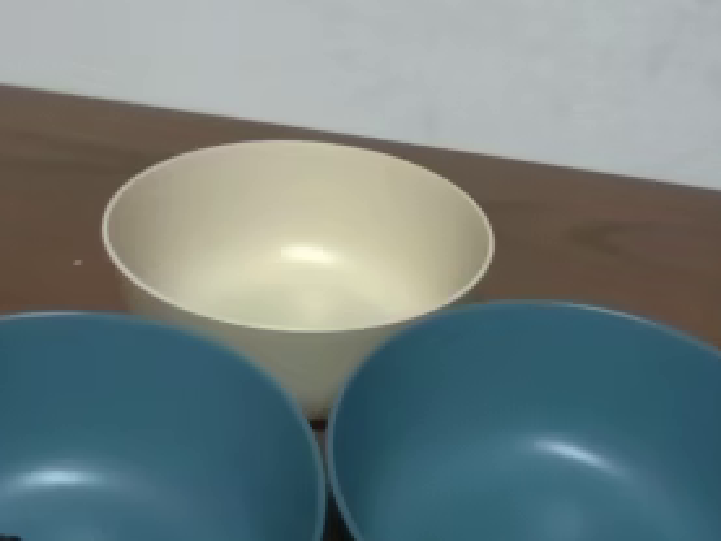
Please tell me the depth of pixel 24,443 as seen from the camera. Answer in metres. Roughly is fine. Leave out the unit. 0.31
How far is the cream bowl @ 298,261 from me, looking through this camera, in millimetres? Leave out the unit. 454
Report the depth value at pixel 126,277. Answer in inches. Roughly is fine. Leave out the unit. 13
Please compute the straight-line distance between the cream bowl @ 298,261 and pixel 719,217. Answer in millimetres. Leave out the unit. 293
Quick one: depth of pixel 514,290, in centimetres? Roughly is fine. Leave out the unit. 46
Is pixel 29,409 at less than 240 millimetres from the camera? No.
